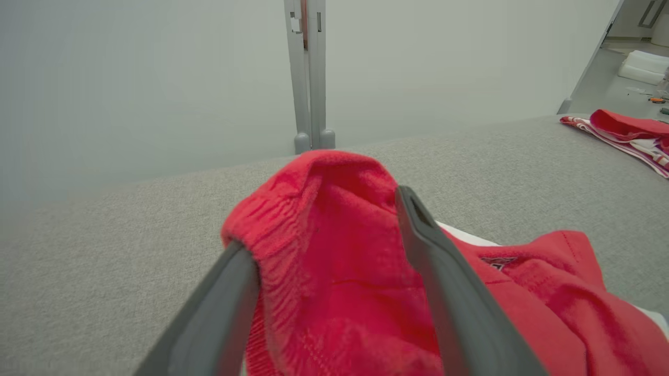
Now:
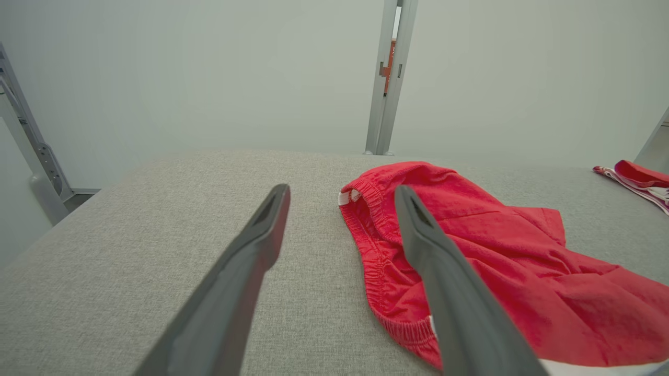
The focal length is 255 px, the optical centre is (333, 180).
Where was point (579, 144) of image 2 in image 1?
[524, 82]
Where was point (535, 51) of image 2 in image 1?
out of view
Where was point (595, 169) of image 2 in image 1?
[563, 120]
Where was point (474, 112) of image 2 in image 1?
[417, 63]
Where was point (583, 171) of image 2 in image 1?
[552, 125]
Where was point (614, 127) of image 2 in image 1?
[557, 58]
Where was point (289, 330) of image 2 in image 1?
out of view
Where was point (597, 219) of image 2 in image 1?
[603, 207]
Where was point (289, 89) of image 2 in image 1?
[170, 67]
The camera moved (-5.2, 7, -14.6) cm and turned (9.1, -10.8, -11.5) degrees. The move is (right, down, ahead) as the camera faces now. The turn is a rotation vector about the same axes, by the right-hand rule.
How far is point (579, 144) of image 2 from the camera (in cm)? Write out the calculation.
In image 1: (524, 82)
Lens distortion: too large to triangulate
Estimated depth ≈ 81.8 cm
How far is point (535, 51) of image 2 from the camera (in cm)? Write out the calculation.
In image 1: out of view, so can't triangulate
Estimated depth ≈ 67.1 cm
